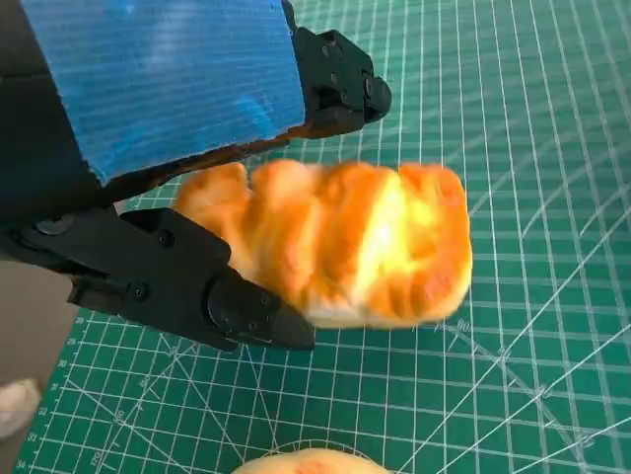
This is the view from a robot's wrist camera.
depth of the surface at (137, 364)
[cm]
15.7 centimeters
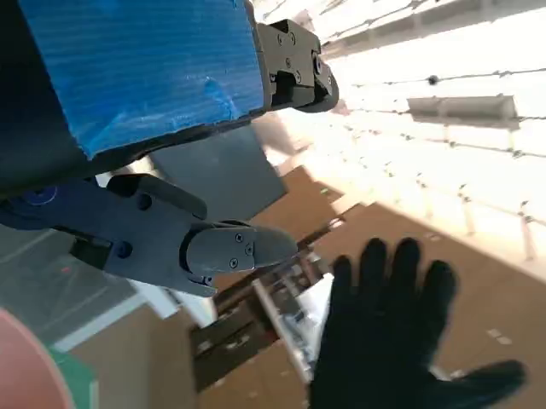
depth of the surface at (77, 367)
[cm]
43.2 centimeters
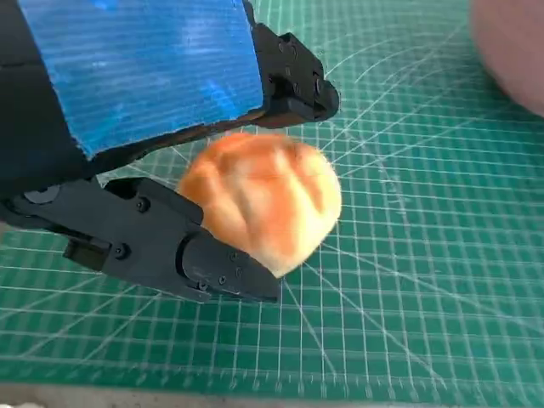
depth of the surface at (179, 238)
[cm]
8.7 centimeters
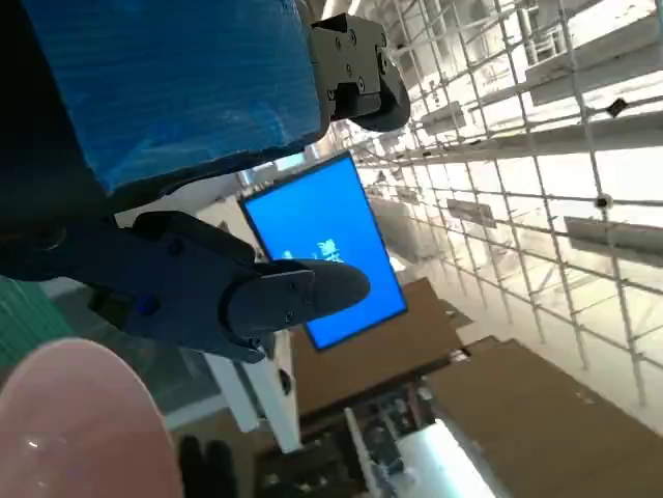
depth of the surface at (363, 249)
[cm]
130.0 centimeters
